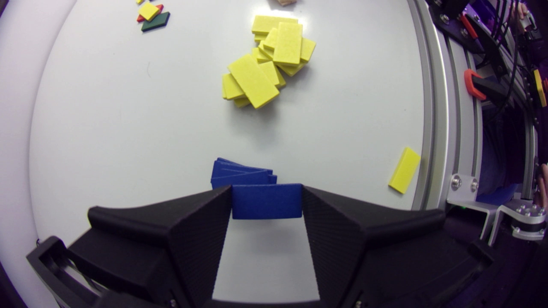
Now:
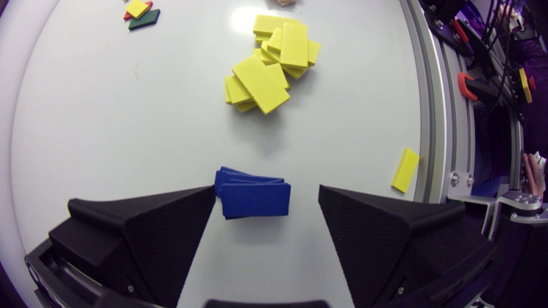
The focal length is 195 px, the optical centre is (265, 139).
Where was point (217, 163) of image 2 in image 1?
[215, 155]
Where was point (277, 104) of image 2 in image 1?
[266, 100]
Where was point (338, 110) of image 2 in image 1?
[334, 107]
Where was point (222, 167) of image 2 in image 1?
[218, 158]
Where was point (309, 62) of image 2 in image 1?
[302, 60]
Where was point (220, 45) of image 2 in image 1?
[223, 44]
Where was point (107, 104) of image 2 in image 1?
[121, 99]
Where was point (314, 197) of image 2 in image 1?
hidden
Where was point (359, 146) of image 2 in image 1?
[354, 143]
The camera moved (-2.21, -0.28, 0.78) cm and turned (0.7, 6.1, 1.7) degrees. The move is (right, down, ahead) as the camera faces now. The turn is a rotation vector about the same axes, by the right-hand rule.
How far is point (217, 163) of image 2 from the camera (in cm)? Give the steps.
Match in image 1: (215, 155)
Lens distortion: small
With the camera's turn undone = (215, 155) rotated by (-0.7, -6.1, -1.7) degrees = (193, 160)
Disparity in x = 193 - 217 = -24 px
Pixels from centre = 193 - 265 = -72 px
Depth = (focal length × move right - pixels from centre × move ahead) / disparity = (195 × (-2.21) - (-72) × 0.78) / (-24) = (-430.95 - (-56.16)) / (-24) = -374.79 / (-24) = 15.6 cm
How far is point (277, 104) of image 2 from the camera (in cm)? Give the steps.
Match in image 1: (266, 100)
Lens distortion: small
With the camera's turn undone = (266, 100) rotated by (-0.7, -6.1, -1.7) degrees = (244, 103)
Disparity in x = 244 - 277 = -33 px
Pixels from centre = 244 - 265 = -21 px
Depth = (focal length × move right - pixels from centre × move ahead) / disparity = (195 × (-2.21) - (-21) × 0.78) / (-33) = (-430.95 - (-16.38)) / (-33) = -414.57 / (-33) = 12.6 cm
